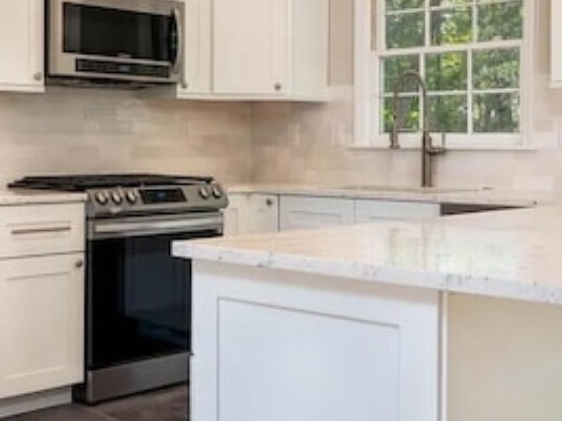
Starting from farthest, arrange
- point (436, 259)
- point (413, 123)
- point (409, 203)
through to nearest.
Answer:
point (413, 123), point (409, 203), point (436, 259)

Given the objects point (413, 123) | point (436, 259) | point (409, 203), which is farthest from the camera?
point (413, 123)

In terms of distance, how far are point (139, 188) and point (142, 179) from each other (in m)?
0.38

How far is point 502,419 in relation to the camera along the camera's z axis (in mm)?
1726

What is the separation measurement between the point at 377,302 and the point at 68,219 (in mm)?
2471

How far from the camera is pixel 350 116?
497 cm

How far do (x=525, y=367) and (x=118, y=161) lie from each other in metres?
3.34

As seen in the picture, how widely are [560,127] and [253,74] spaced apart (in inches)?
62.5

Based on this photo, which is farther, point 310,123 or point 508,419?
point 310,123

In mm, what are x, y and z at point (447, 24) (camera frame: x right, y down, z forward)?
(840, -940, 4637)

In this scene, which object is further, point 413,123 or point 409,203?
point 413,123

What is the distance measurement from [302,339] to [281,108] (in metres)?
3.57

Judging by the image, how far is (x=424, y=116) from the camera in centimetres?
467

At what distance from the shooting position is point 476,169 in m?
4.48

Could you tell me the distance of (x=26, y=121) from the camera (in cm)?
441

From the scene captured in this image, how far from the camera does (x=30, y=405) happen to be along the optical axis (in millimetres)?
3950

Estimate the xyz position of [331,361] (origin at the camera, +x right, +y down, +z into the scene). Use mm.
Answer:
(95, 279, 1772)

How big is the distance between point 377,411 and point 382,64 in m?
3.43

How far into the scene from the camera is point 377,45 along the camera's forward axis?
16.1 ft

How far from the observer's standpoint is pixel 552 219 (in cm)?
269

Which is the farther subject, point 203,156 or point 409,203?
point 203,156

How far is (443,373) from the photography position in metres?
1.59

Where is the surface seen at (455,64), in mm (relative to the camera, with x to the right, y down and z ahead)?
(873, -732, 4607)
